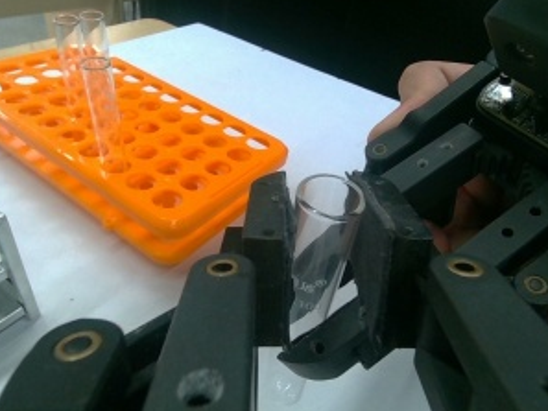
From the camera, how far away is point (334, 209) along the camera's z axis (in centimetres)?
10.0

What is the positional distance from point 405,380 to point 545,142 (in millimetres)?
159

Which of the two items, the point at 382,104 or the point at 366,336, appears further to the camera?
the point at 382,104

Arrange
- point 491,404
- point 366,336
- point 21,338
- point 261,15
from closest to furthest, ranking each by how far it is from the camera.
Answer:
point 491,404 < point 366,336 < point 21,338 < point 261,15

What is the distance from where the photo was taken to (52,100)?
0.987 feet

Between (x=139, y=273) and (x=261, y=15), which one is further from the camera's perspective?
(x=261, y=15)

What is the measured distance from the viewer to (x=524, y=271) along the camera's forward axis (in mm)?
101

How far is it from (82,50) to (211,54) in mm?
293

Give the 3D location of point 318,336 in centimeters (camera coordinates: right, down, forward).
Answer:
(1.2, 3.6, 10.9)

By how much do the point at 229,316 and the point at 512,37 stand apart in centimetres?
10.2

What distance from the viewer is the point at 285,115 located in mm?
435

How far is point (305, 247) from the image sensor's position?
0.09 meters

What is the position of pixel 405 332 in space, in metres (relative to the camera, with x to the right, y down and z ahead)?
(0.028, 0.027, 0.085)

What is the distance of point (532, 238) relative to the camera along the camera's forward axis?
105 millimetres

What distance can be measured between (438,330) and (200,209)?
178 mm

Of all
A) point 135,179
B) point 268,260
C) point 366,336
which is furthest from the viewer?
point 135,179

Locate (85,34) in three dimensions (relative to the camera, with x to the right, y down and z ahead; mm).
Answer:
(-119, -108, 251)

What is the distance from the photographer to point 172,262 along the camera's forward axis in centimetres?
24.3

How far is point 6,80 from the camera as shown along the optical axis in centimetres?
30.9

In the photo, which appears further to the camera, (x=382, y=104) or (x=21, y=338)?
(x=382, y=104)

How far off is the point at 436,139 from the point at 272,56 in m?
0.46

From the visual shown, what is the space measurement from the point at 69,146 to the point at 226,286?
231mm

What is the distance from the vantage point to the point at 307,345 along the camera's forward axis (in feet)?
0.36
